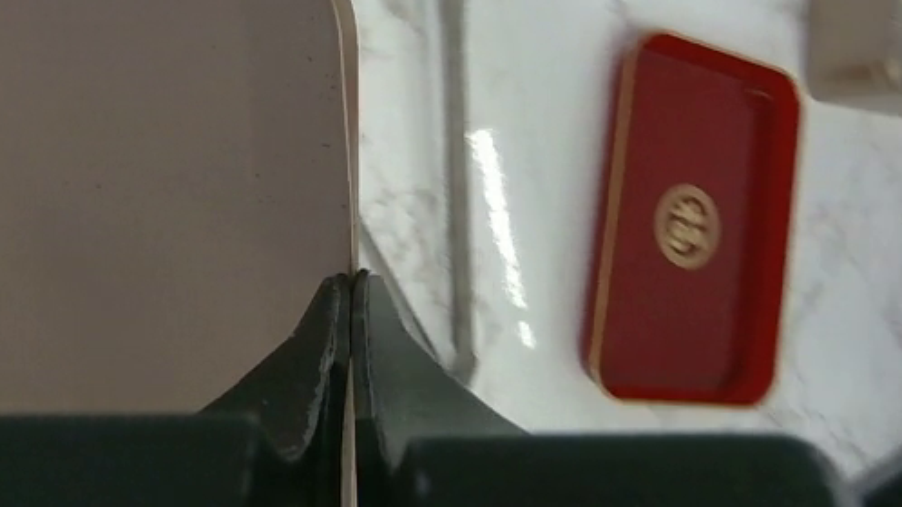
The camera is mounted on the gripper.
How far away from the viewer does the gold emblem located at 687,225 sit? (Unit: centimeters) 48.5
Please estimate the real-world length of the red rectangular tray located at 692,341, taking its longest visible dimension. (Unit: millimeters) 239
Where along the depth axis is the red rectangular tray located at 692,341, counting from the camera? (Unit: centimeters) 48.7
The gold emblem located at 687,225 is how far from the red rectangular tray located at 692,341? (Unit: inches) 3.2
